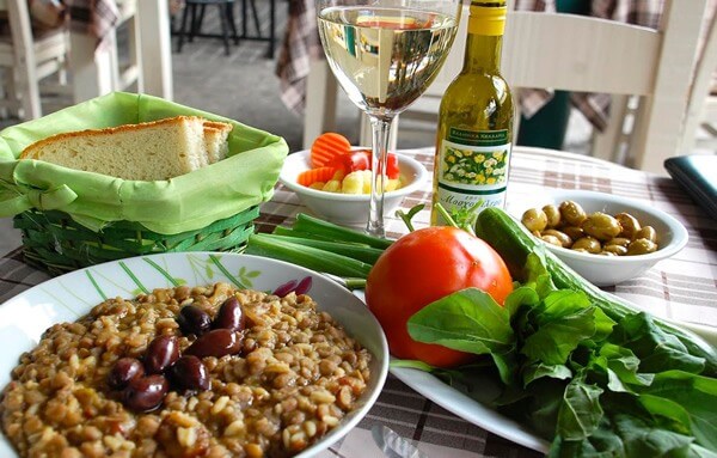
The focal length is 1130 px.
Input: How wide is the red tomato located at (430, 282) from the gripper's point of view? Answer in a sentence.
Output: Edge to edge, the red tomato located at (430, 282) spans 8.3 centimeters.
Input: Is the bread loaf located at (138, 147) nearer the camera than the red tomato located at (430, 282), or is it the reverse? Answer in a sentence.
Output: Looking at the bread loaf located at (138, 147) and the red tomato located at (430, 282), the camera sits closer to the red tomato.
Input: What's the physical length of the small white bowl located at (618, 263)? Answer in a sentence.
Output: The estimated length of the small white bowl located at (618, 263) is 11.9 centimeters.
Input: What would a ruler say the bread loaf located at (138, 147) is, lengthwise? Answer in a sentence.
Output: End to end, the bread loaf located at (138, 147) spans about 14.2 centimeters.
